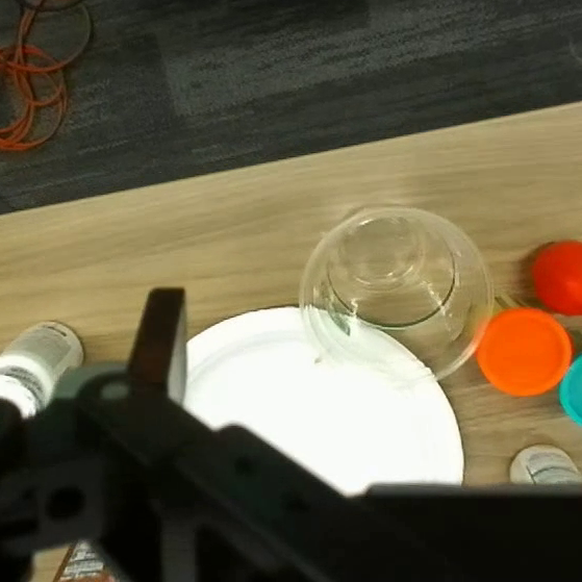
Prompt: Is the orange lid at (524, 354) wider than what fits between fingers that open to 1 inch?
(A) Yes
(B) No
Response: A

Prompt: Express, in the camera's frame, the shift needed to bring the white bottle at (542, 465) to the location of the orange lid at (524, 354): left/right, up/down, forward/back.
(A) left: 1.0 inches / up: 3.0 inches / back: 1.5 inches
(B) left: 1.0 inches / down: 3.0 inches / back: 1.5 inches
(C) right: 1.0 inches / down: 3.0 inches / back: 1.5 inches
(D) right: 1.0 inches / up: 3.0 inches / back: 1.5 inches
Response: A

